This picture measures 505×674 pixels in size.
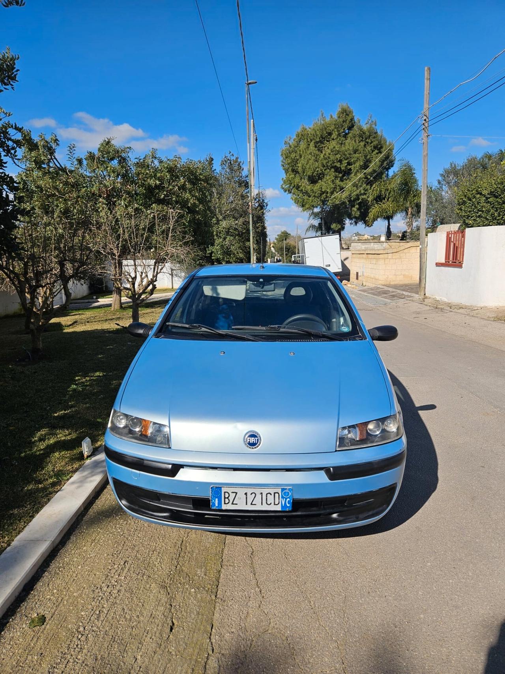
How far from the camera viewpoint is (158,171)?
16172mm

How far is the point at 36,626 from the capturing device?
222 cm

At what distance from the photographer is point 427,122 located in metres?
18.0

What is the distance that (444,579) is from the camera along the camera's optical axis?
2527 mm

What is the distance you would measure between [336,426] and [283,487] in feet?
1.39

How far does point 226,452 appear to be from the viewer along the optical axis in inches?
95.3

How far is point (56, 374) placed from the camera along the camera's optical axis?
7156 millimetres

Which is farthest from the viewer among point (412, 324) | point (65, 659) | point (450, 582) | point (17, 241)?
point (412, 324)

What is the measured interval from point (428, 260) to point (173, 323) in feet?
55.8

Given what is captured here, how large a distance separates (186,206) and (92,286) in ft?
47.5

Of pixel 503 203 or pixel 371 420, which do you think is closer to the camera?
pixel 371 420

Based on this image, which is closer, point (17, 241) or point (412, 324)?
point (17, 241)

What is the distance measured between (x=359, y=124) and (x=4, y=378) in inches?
1698

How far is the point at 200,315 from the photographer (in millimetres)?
3893

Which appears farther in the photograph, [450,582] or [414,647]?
[450,582]

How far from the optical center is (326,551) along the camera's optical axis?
2805 mm

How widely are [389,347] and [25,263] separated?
6608 millimetres

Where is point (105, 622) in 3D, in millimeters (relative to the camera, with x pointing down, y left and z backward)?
(1359, 698, -2252)

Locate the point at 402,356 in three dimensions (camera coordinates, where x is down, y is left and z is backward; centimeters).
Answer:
(34, -262, -827)

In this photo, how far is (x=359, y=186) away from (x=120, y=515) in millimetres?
42175

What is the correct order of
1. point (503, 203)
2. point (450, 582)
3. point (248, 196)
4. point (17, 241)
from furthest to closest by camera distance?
point (248, 196) > point (503, 203) > point (17, 241) > point (450, 582)

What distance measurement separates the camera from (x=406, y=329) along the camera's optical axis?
1180 centimetres

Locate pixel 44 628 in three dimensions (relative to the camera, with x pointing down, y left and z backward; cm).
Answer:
(136, 97, -221)
